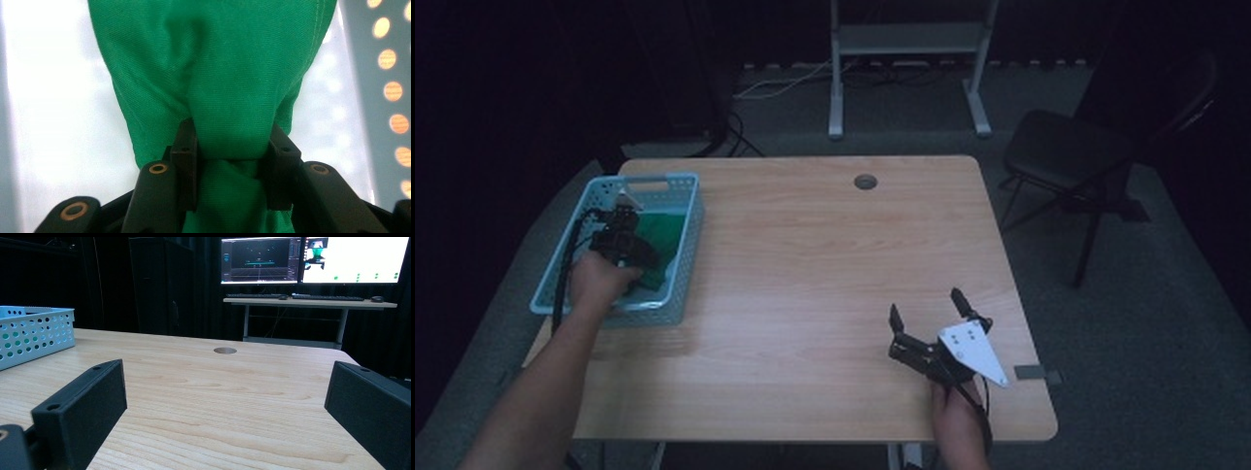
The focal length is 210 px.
Is the cloth at pixel <213, 82> in excess of 5 inches from the lens?
Answer:
no
Of the point at <338, 22> and the point at <233, 110>, which sits deeper in the scene?
Answer:
the point at <338, 22>
What depth would a depth sensor at the camera report for the point at <323, 87>? Measure in inches.
Answer:
around 4.8 inches
Can you estimate how far the cloth at pixel <213, 82> is from the point at <208, 202>? Measure in inches.
Answer:
around 1.7 inches
Tell me the distance between the camera and the point at <12, 156>. Measure in inches.
Answer:
around 4.5 inches
Find the depth of the point at <284, 179>. Measure in inches.
Answer:
around 2.9 inches
How far away from the viewer does the point at <86, 101> sit? Measure in inches.
Answer:
around 4.7 inches
Estimate the distance between the camera and the point at <208, 202>. Measure in inches.
Answer:
around 3.0 inches
